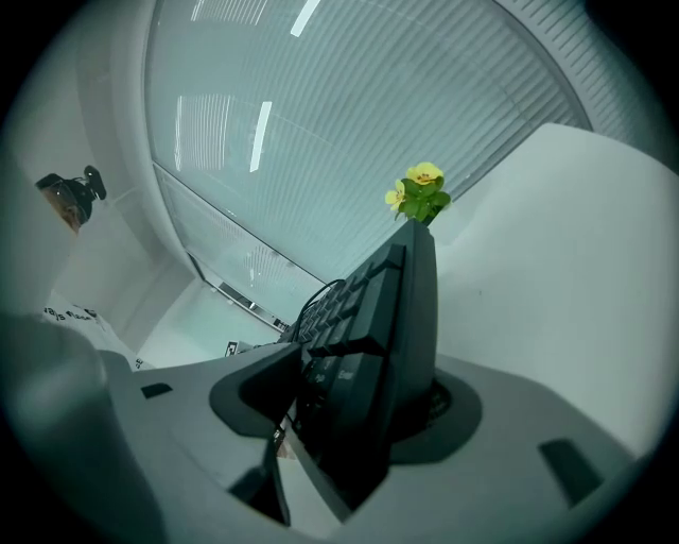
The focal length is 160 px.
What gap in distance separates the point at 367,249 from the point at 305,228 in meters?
0.251

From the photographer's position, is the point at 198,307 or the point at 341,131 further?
the point at 198,307

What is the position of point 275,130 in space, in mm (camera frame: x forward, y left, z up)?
(356, 186, 401)

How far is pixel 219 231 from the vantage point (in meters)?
0.823

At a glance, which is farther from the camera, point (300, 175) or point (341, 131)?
point (300, 175)

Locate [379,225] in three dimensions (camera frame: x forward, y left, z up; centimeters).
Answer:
(48.7, -12.4, 13.8)

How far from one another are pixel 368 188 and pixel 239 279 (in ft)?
4.130

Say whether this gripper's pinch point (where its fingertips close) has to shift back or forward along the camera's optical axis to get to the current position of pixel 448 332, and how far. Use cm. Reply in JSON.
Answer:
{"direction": "forward", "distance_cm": 7.4}

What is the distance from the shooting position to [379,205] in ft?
1.441

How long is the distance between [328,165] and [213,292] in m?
2.637

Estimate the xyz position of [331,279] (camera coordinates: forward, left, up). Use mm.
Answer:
(765, 41, -50)

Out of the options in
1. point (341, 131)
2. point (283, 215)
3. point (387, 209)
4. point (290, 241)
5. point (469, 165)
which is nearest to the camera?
point (469, 165)

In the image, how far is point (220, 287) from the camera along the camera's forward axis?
2.096 metres

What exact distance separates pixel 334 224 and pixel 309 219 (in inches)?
3.89

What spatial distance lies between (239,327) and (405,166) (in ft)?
8.665

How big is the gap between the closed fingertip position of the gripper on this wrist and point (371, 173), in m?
0.420

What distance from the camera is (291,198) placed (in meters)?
0.520

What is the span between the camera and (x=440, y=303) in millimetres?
221

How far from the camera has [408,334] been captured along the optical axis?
2.58 inches

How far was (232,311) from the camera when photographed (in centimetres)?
211.3

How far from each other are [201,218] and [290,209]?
2.464ft

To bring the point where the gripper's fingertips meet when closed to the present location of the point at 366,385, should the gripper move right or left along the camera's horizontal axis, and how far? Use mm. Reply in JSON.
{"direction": "right", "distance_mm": 18}

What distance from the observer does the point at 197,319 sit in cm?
186.5

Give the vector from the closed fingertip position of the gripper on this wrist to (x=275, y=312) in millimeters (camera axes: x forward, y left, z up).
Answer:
(1321, 605, -357)

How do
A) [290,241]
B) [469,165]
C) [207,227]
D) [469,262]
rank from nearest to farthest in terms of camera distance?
1. [469,262]
2. [469,165]
3. [290,241]
4. [207,227]

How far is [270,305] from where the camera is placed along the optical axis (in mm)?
1344

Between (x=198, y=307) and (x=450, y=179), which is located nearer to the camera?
(x=450, y=179)
